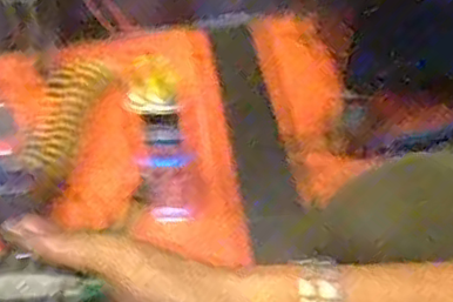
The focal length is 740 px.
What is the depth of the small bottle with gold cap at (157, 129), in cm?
89.2
